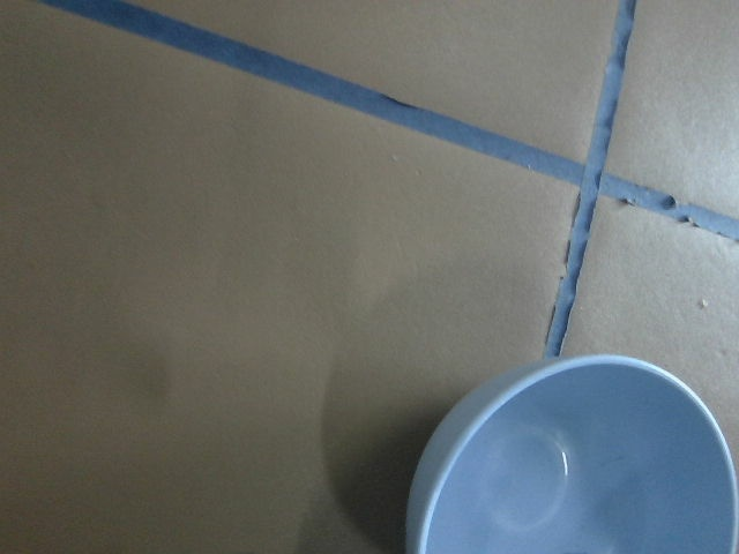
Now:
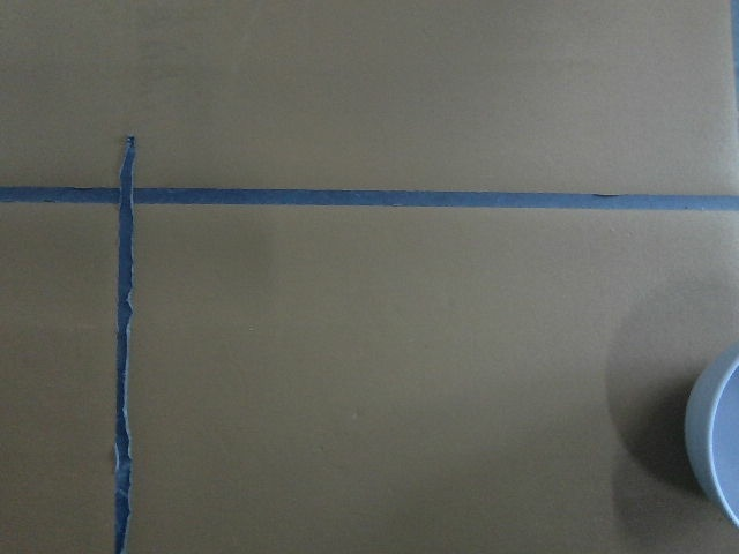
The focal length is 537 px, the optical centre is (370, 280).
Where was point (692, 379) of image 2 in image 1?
[450, 404]
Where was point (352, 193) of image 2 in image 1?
out of view
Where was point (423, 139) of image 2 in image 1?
out of view
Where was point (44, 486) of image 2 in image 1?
out of view
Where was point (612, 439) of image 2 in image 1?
[313, 474]
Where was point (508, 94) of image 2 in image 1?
out of view
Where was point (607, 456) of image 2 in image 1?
[299, 499]
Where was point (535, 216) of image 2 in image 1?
[280, 99]
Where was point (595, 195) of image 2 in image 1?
[383, 97]
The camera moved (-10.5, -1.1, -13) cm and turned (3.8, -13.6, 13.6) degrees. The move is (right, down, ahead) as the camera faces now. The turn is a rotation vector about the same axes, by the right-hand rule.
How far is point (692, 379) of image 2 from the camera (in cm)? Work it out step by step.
In image 1: (450, 404)
Lens distortion: small
Without the rotation = (450, 404) rotated by (-3.8, 13.6, -13.6) degrees = (624, 412)
Shift in x = 624 − 692 = -68 px
Pixels from centre = 624 − 370 = 254 px
Depth = (focal length × move right − pixels from centre × move ahead) ÷ shift = (537 × (-10.5) − 254 × (-13)) ÷ (-68) = (-5638.5 − (-3302)) ÷ (-68) = -2336.5 ÷ (-68) = 34.4 cm
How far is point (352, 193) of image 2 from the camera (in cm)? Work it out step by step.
In image 1: out of view, so can't triangulate
Estimated depth ≈ 34.0 cm
